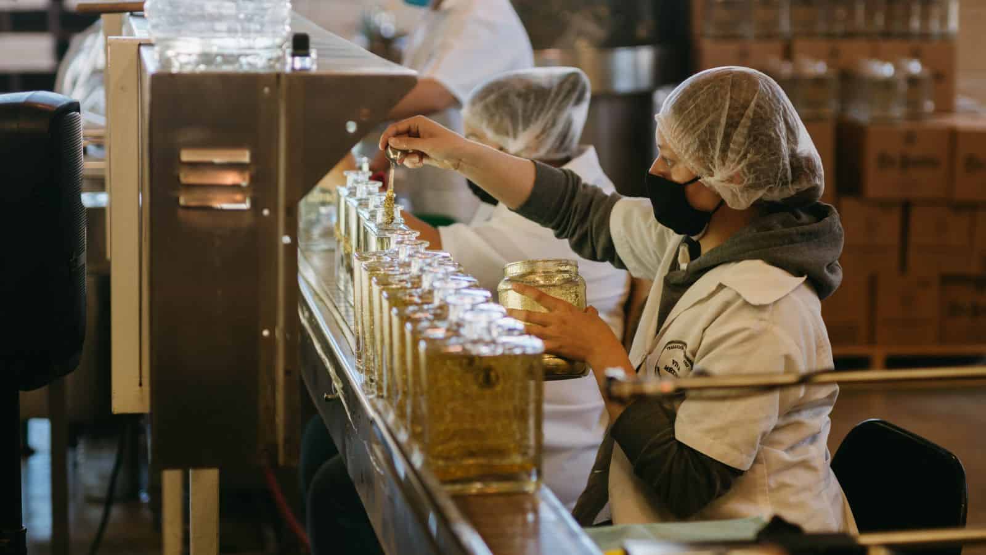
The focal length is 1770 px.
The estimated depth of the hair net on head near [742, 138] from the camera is 8.4 ft.
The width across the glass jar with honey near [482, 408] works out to 0.5 ft.
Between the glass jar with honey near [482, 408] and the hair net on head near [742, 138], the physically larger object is the hair net on head.
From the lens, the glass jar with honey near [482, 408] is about 7.1 ft away.
